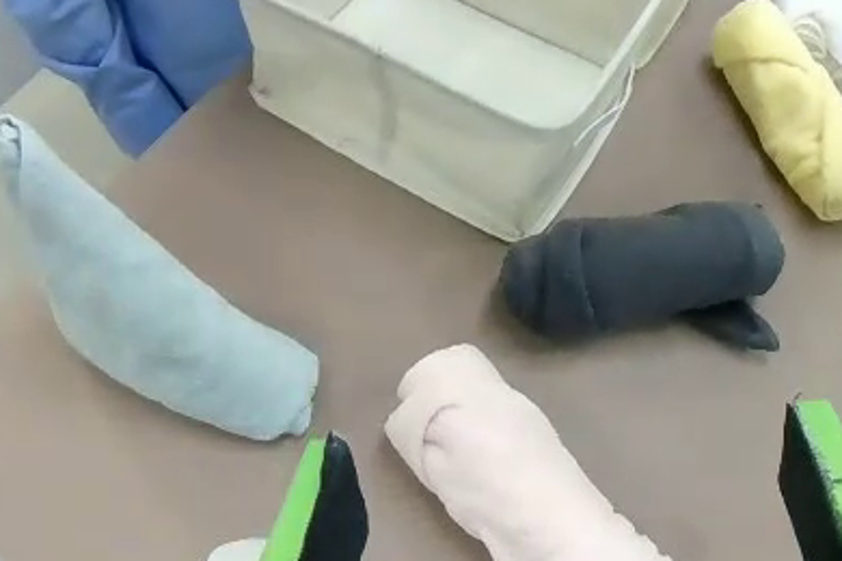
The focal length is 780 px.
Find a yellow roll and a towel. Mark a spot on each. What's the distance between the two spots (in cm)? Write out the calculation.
Yellow roll: pixel (815, 139), depth ≈ 61.9 cm
Towel: pixel (478, 443), depth ≈ 43.3 cm
Gap in the image plane ≈ 34.2 cm
Depth gap = 61.9 - 43.3 = 18.6 cm
Distance = √(gap in the image plane² + depth gap²) = √(34.2² + 18.6²) = 38.9 cm
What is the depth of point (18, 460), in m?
0.456
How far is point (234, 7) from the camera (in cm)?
75.0
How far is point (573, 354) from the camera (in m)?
0.558
